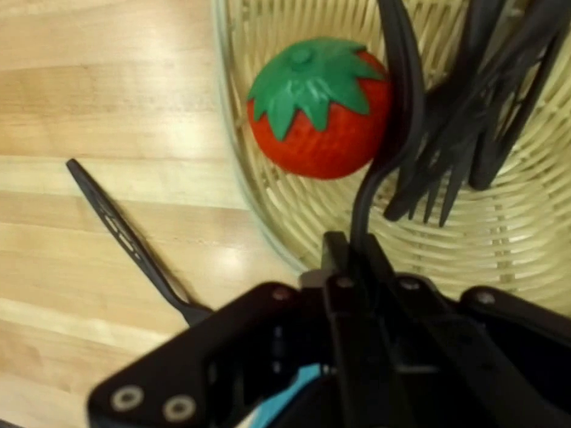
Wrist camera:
I need to know which of the pale woven basket at (551, 251) and the black utensil at (407, 88) is farther from the camera.
A) the pale woven basket
B) the black utensil
A
How far does the surface at (135, 100) lie from the point of view of this shot?
A) 22.9 centimetres
B) 13.4 centimetres
A
From the surface at (358, 273), how far is the black utensil at (407, 88)?
A) 2.9 centimetres
B) 6.3 centimetres
B
Which has the larger distance to the camera, the round strawberry at (321, 137) or the surface at (61, 165)?
A) the surface at (61, 165)
B) the round strawberry at (321, 137)
A
Can you see whether the surface at (358, 273) or the surface at (99, 117) is farther from the camera?
A) the surface at (99, 117)
B) the surface at (358, 273)
A
The surface at (303, 227) is it farther from camera than the surface at (102, 264)?
A) Yes
B) No
B
What depth does the camera see the surface at (530, 90) at?
A) 9.6 centimetres
B) 15.9 centimetres
C) 5.8 centimetres
D) 3.5 centimetres
B
How far is the round strawberry at (321, 137) to the surface at (99, 117)?
A) 23.3 centimetres
B) 9.9 centimetres
C) 15.2 centimetres
D) 6.4 centimetres
C
